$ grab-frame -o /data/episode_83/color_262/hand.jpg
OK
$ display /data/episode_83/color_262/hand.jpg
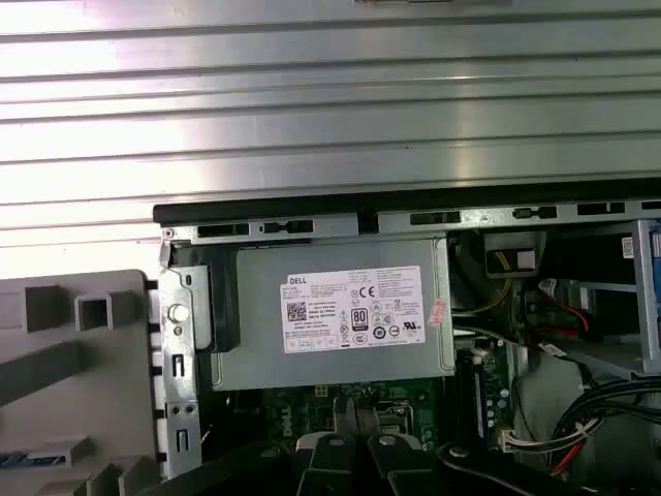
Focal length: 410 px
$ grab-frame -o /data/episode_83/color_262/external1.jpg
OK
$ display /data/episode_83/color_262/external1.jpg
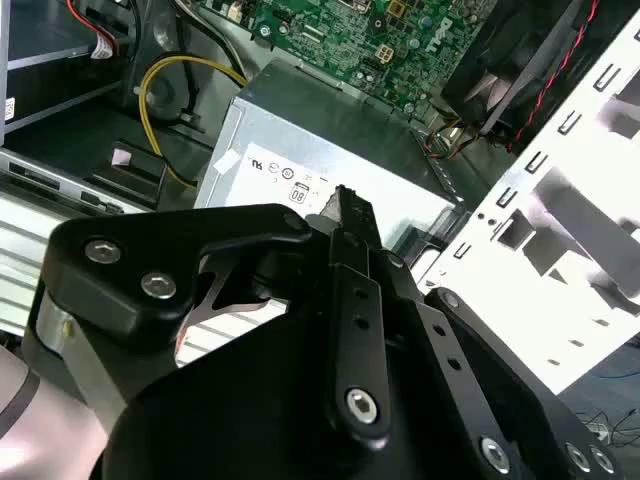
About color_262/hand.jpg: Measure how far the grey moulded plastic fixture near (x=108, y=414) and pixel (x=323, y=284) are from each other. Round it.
28 centimetres.
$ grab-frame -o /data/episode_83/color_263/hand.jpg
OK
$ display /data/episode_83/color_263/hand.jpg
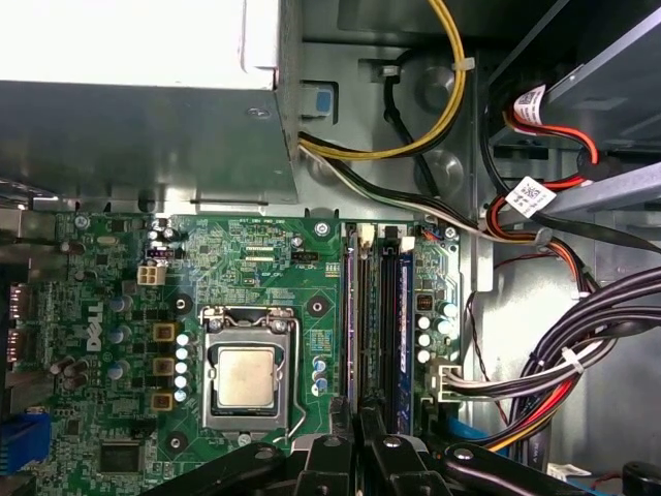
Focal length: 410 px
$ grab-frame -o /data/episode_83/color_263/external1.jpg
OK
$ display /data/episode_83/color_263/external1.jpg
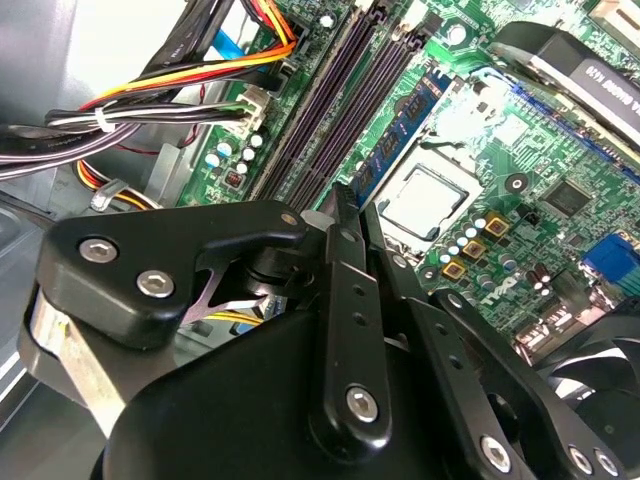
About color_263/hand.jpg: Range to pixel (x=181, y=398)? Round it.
21 centimetres.
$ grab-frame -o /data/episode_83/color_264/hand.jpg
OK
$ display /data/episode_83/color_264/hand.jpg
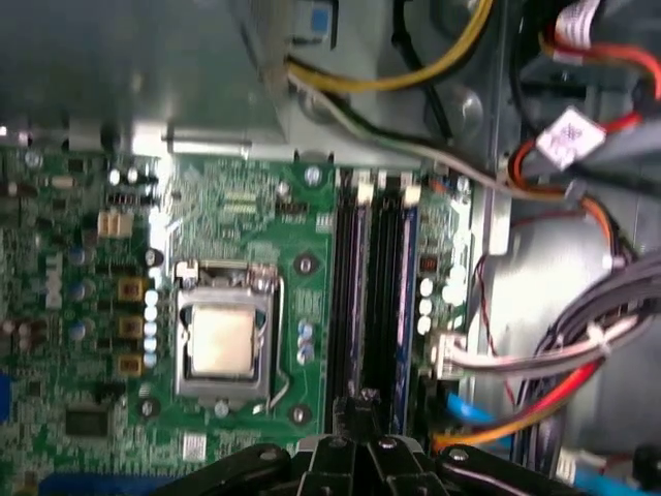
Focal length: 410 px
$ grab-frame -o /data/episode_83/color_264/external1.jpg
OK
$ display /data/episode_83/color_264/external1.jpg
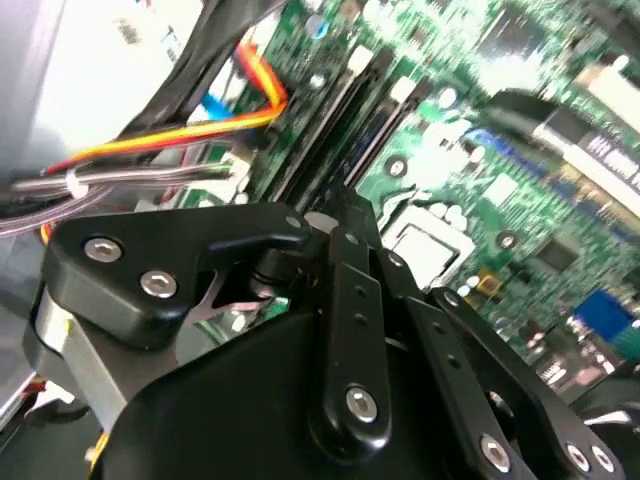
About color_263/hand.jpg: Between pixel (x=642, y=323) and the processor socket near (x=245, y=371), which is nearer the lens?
Pixel (x=642, y=323).
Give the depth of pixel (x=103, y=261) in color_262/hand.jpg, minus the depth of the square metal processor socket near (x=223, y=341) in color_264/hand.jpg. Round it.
18 centimetres.
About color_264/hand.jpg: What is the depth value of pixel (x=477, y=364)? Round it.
17 centimetres.
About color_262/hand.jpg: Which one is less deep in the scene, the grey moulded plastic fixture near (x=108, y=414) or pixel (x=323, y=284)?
Pixel (x=323, y=284).
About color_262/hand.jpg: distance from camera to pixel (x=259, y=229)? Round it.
21 centimetres.
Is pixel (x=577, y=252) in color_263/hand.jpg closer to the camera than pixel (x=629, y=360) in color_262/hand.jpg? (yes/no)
Yes.
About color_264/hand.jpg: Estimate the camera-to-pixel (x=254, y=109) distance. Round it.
14 centimetres.
